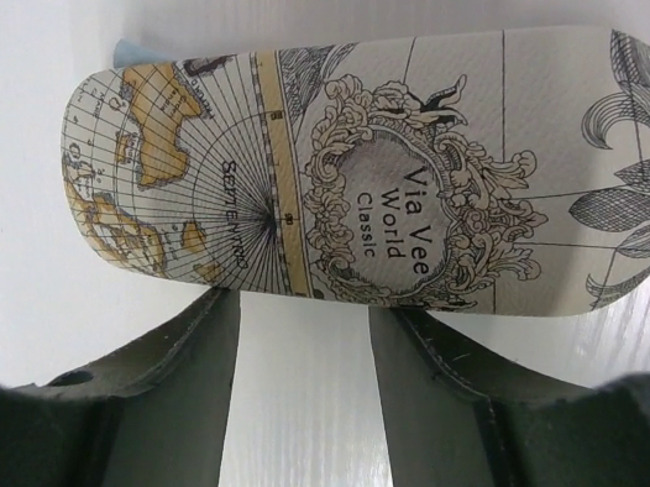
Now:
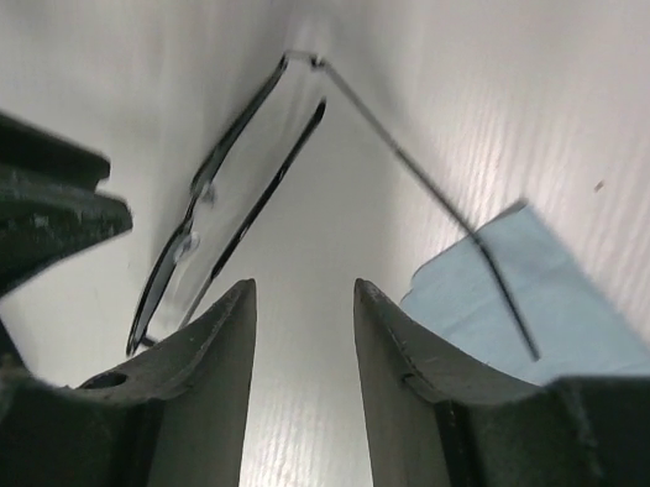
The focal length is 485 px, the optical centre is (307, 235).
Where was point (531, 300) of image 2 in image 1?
out of view
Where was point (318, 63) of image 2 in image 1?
out of view
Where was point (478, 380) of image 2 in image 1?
on the gripper
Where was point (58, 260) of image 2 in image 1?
moved
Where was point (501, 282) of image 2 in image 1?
out of view
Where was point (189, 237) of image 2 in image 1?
out of view
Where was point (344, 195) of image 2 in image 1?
out of view
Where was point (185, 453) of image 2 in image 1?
on the gripper
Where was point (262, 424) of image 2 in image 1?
out of view
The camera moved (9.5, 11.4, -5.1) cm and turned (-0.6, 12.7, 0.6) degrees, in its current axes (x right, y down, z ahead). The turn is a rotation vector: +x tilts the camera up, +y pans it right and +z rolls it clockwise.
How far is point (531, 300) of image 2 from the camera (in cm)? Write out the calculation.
In image 1: out of view, so can't triangulate
Depth by eye ~ 20.1 cm
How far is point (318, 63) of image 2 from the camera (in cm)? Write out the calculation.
In image 1: out of view, so can't triangulate
Depth by eye ~ 19.1 cm
